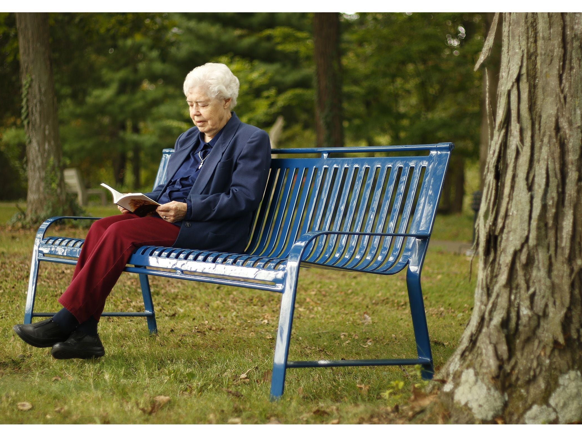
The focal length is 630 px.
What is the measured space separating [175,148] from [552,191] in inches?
92.5

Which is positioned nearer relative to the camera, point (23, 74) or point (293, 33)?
point (23, 74)

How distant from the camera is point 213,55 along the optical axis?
20632 mm

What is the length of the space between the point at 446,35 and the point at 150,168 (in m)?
16.0

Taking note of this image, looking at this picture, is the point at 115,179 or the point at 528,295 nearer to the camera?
the point at 528,295

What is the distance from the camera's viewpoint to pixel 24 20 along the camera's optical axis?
834cm

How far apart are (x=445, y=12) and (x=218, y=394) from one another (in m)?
15.2

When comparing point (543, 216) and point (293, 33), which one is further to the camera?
point (293, 33)

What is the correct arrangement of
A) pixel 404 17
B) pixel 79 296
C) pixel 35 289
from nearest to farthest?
pixel 79 296, pixel 35 289, pixel 404 17

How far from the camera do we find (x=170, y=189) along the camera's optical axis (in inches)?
149

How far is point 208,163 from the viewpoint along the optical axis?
11.8 feet

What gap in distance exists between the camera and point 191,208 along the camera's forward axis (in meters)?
3.40

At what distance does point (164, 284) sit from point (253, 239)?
234 centimetres

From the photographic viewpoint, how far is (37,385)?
113 inches

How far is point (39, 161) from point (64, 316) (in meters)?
5.96

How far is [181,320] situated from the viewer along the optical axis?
4.60 m

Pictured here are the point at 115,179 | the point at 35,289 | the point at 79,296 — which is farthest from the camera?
the point at 115,179

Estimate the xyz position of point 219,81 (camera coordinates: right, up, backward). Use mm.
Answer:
(-403, 776, -3570)

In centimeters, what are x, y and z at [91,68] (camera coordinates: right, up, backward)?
(-538, 405, -1703)

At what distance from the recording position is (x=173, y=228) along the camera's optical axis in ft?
11.4

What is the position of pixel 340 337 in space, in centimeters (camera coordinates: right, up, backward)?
(33, -80, -423)

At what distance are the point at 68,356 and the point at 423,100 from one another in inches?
704

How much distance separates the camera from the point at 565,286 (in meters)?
2.41
